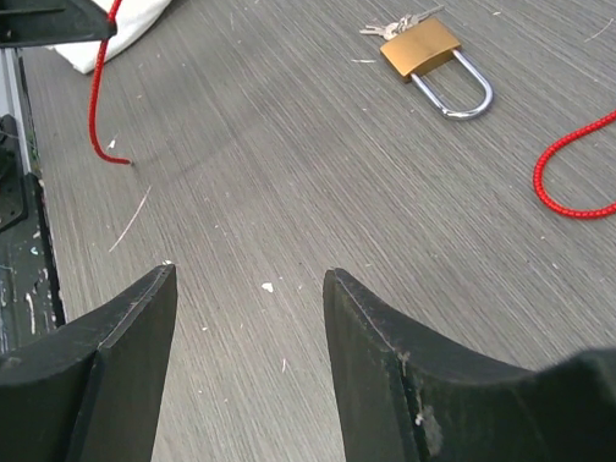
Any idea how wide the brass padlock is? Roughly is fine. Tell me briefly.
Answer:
It's about 49 mm across.
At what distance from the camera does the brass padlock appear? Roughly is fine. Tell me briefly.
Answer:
423 mm or so.
